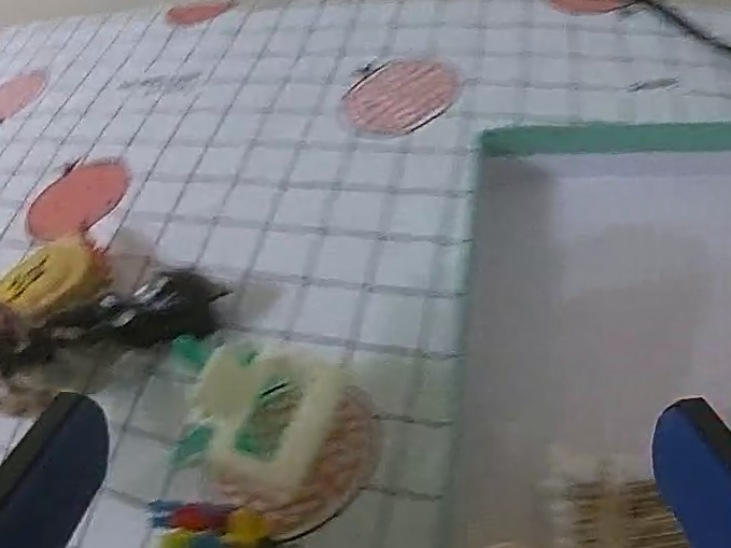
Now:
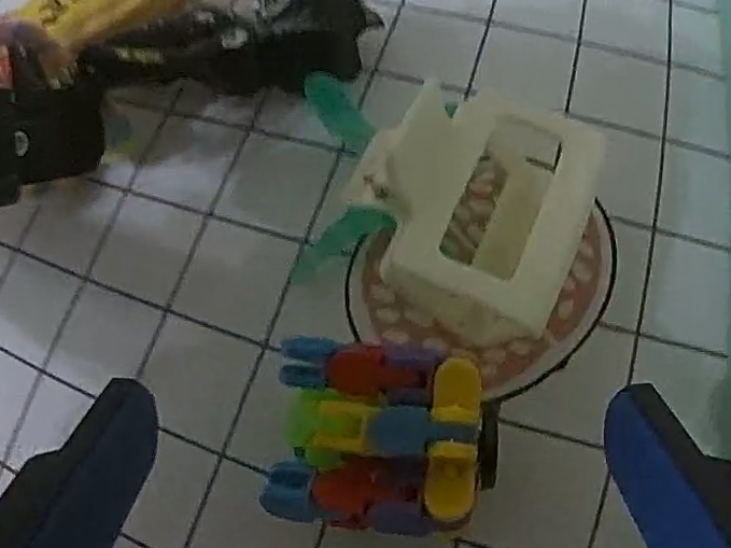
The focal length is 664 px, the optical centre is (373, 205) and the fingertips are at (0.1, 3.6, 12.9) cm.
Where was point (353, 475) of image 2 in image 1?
out of view
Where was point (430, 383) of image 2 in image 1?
[224, 524]
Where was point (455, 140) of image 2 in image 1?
[242, 382]
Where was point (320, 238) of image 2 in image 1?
[182, 441]
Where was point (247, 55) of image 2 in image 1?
[137, 325]
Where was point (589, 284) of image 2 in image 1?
[360, 460]
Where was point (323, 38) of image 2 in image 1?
[187, 308]
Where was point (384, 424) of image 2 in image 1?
[195, 546]
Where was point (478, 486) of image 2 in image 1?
out of view
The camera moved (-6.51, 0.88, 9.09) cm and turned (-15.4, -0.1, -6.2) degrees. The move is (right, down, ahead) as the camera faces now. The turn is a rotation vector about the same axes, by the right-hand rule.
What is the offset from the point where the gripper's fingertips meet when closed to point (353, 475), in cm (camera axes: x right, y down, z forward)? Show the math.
Match in image 1: out of view, so can't triangulate
Estimated depth: about 11.3 cm
Right of the camera: about -0.4 cm
Down from the camera: about 4.9 cm
From the fingertips = (right, down, depth) - fingertips = (-0.4, 4.9, 11.3) - (0.1, 3.6, 12.9) = (-0.5, 1.3, -1.6) cm
If I closed now, would that point be between the fingertips? yes
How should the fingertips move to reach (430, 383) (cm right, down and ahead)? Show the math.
Match in image 1: (224, 524)
Lens distortion: too large to triangulate
Estimated depth: about 12.0 cm
Right of the camera = (x - centre x) * depth / focal length = (430 - 373) * 12.0 / 664 = 1.0 cm
Down from the camera = (y - centre y) * depth / focal length = (383 - 205) * 12.0 / 664 = 3.2 cm
From the fingertips = (right, down, depth) - fingertips = (1.0, 3.2, 12.0) - (0.1, 3.6, 12.9) = (0.9, -0.4, -0.9) cm
If I closed now, would that point be between the fingertips? yes
